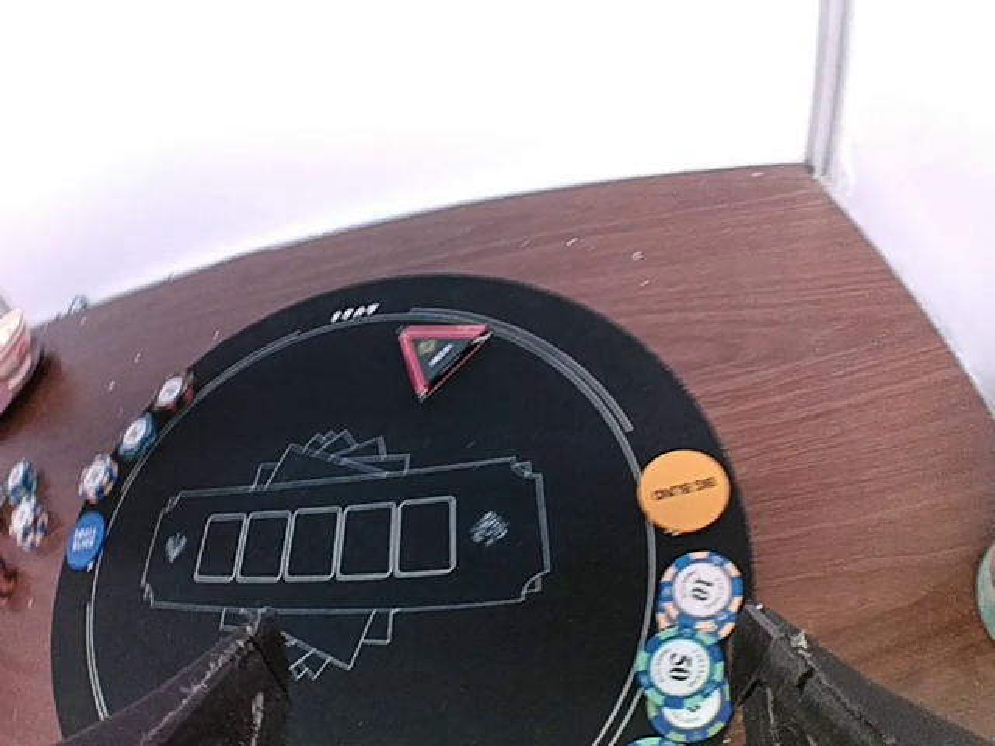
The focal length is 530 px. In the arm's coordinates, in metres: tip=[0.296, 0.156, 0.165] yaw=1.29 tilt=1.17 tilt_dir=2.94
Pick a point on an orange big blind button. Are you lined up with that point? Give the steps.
Orange big blind button: pixel (686, 488)
Where the gripper would land, going straight down: (577, 716)
Offset right in the image ≈ 0.066 m
Offset up in the image ≈ 0.112 m
Image right, in the arm's axes = (cos(yaw), sin(yaw)) = (cos(1.29), sin(1.29)) = (0.277, 0.961)
Image up, in the arm's axes = (-sin(yaw), cos(yaw)) = (-0.961, 0.277)
Move = offset right × image right + offset up × image up = 0.066 × (0.277, 0.961) + 0.112 × (-0.961, 0.277) = (-0.089, 0.094) m
New position = tip + move = (0.296, 0.156) + (-0.089, 0.094) = (0.207, 0.250) m
Distance to move = √((-0.089)² + 0.094²) = 0.129 m
Lined up (within 0.02 m)? 0.129 ≥ 0.02, so no
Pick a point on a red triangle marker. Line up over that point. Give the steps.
Red triangle marker: pixel (432, 350)
Where the gripper would land, going straight down: (577, 716)
Offset right in the image ≈ -0.082 m
Offset up in the image ≈ 0.238 m
Image right, in the arm's axes = (cos(yaw), sin(yaw)) = (cos(1.29), sin(1.29)) = (0.277, 0.961)
Image up, in the arm's axes = (-sin(yaw), cos(yaw)) = (-0.961, 0.277)
Move = offset right × image right + offset up × image up = -0.082 × (0.277, 0.961) + 0.238 × (-0.961, 0.277) = (-0.251, -0.013) m
New position = tip + move = (0.296, 0.156) + (-0.251, -0.013) = (0.045, 0.143) m
Distance to move = √((-0.251)² + (-0.013)²) = 0.251 m
Lined up before moving (within 0.02 m)? 0.251 ≥ 0.02, so no
